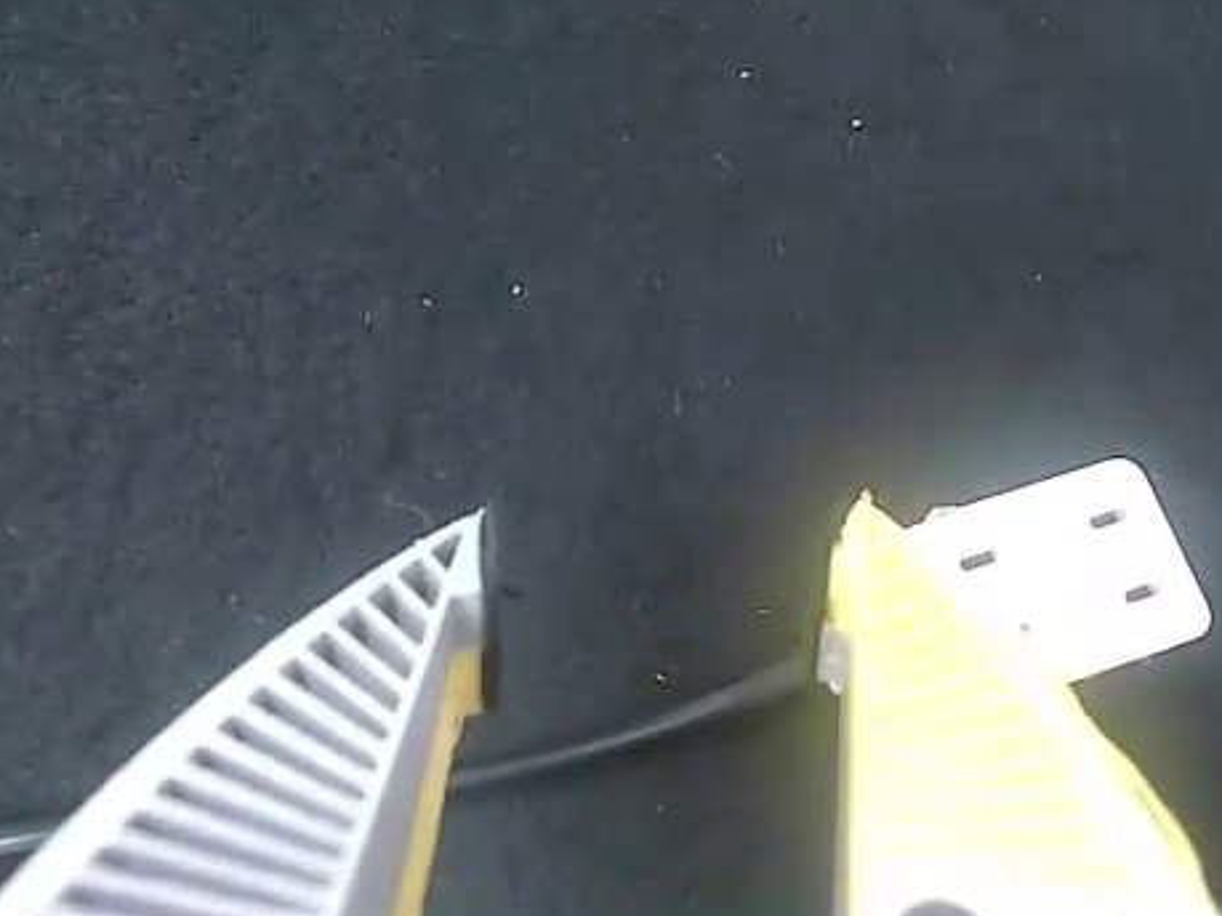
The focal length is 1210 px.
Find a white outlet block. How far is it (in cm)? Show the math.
Position in the image: (1058, 560)
Endpoints: (1035, 484), (1097, 671)
Size in the image = sqrt((1097 - 1035)^2 + (671 - 484)^2) = 197 px
True size ≈ 2.9 cm
Distance from the camera = focal length * true size / size in the image = 1210 * 2.9 / 197 = 17.8 cm
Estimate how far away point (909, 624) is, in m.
0.104
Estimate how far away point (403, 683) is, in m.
0.098
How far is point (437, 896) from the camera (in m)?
0.171
